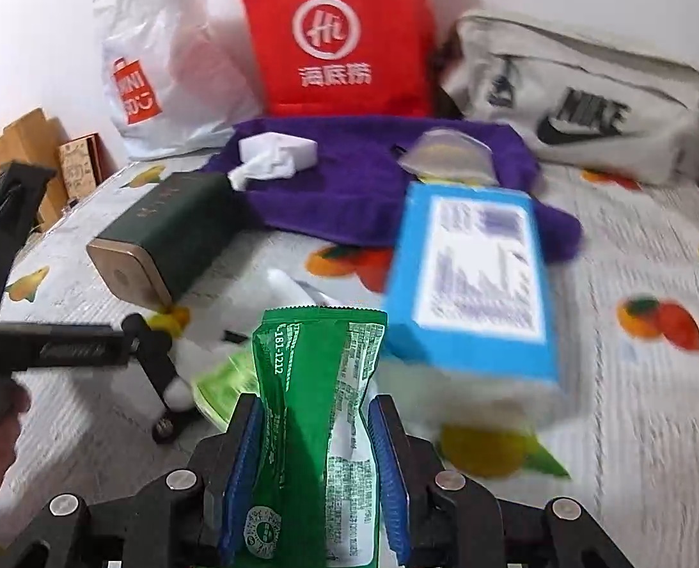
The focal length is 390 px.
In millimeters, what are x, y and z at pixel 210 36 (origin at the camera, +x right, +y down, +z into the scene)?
(-191, -363, 463)

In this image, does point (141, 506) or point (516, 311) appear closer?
point (141, 506)

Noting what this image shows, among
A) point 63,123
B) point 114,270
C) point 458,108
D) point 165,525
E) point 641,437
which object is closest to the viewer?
point 165,525

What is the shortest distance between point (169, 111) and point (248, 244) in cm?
28.7

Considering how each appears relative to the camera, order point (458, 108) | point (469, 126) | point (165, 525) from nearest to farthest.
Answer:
1. point (165, 525)
2. point (469, 126)
3. point (458, 108)

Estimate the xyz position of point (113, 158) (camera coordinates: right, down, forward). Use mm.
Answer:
(-569, -319, 805)

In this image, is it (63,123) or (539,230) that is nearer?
(539,230)

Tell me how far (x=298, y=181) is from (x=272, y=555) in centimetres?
36.9

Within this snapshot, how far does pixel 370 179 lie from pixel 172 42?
1.046ft

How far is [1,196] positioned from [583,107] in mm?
511

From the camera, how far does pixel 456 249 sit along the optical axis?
0.708 feet

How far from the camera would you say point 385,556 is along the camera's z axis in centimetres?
14.8

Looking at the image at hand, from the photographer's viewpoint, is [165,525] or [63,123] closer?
[165,525]

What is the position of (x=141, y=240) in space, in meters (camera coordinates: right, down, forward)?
(-0.151, -0.033, 0.258)

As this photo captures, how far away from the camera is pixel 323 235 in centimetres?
32.3

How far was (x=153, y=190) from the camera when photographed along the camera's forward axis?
1.060 feet

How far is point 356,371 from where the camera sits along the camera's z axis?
121 millimetres

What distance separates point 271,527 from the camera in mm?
86

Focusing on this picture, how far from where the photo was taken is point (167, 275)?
0.910ft

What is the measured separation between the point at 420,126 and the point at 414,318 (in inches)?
13.19

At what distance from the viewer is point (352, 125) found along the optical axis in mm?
470

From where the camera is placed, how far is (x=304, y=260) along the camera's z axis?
0.317m

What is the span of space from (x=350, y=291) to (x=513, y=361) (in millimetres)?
146
